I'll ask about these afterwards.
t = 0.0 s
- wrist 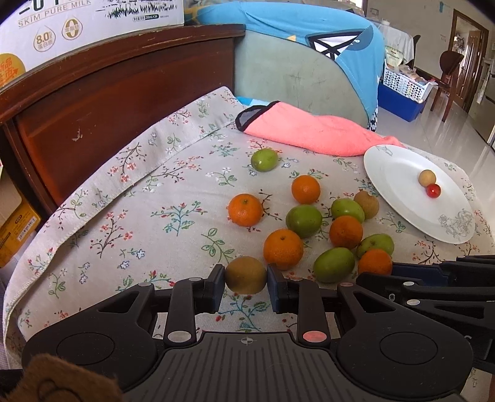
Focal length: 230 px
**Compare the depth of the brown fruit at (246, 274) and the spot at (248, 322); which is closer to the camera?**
the brown fruit at (246, 274)

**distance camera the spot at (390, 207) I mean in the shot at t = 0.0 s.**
24.6cm

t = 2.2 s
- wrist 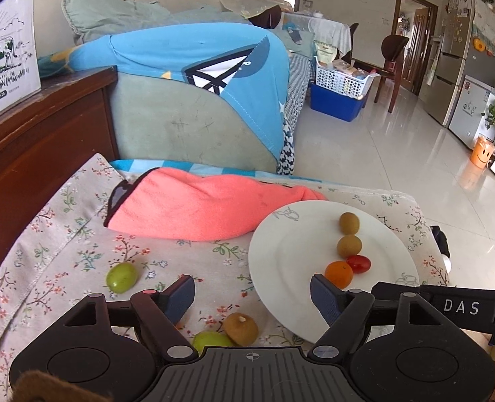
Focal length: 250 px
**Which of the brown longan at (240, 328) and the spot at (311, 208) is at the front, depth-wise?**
the brown longan at (240, 328)

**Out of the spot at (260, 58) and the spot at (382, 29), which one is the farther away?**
the spot at (382, 29)

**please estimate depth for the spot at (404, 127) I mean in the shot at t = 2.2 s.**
182.9cm

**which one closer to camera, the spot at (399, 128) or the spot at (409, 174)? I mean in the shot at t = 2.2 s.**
the spot at (409, 174)

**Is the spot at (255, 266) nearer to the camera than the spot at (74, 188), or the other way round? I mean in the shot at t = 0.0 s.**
the spot at (255, 266)

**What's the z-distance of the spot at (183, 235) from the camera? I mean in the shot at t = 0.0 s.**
21.4cm

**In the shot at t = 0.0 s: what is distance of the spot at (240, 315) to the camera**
16.7cm

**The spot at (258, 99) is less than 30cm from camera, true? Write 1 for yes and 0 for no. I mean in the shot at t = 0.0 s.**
0

